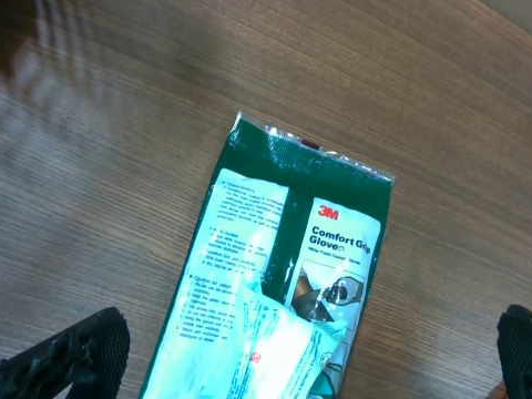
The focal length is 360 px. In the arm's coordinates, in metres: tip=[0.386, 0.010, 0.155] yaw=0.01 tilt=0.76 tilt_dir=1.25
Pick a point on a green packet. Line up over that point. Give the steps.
Green packet: at (272, 294)
Where the gripper would land: (249, 305)
Offset right in the picture ≈ 0.015 m
Offset up in the picture ≈ 0.008 m
Picture right, in the arm's axes = (cos(yaw), sin(yaw)) = (cos(0.01), sin(0.01)) = (1.000, 0.010)
Picture up, in the arm's axes = (-sin(yaw), cos(yaw)) = (-0.010, 1.000)
Move = offset right · picture right + offset up · picture up = 0.015 · (1.000, 0.010) + 0.008 · (-0.010, 1.000) = (0.015, 0.008) m
New position = tip + move = (0.386, 0.010) + (0.015, 0.008) = (0.401, 0.018) m
Distance to move = √(0.015² + 0.008²) = 0.017 m
Lined up before moving (within 0.02 m)? 0.017 < 0.02, so yes
